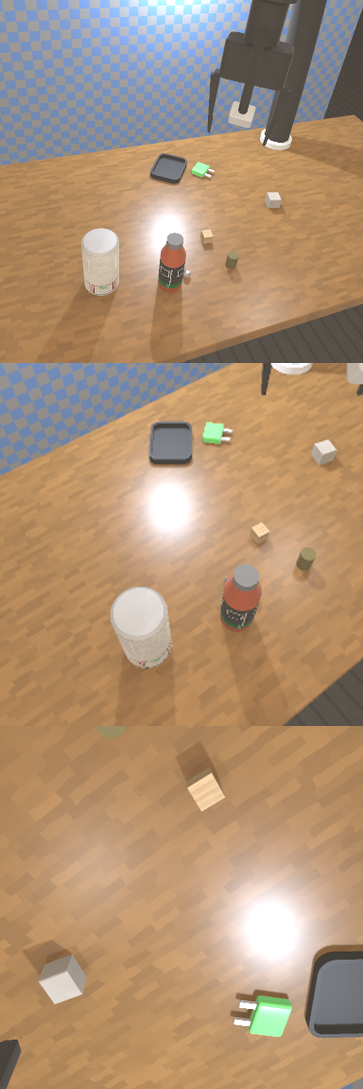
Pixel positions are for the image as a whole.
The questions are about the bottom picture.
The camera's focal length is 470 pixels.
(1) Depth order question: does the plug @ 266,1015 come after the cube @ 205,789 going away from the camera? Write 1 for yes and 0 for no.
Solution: 1
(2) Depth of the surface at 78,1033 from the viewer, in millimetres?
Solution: 479 millimetres.
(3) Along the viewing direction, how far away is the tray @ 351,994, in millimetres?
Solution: 459 millimetres.
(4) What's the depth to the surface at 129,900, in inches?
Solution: 16.2 inches.
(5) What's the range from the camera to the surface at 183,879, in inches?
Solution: 15.8 inches.
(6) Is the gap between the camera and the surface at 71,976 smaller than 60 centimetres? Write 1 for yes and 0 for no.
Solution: 1
